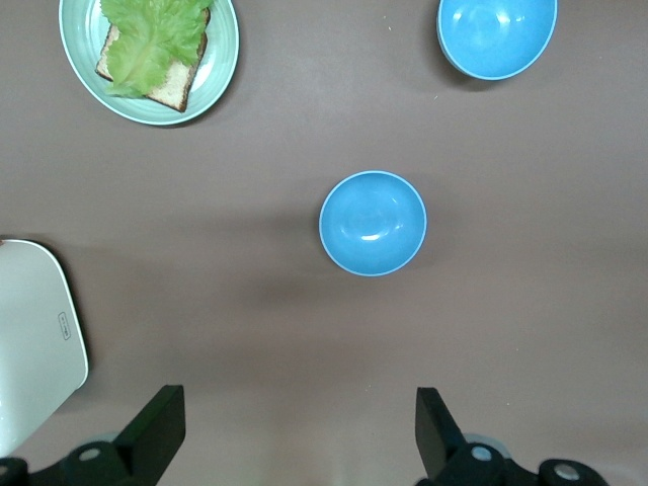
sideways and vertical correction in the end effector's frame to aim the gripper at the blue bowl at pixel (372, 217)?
right by 70 mm and up by 71 mm
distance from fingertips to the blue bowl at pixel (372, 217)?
384 mm
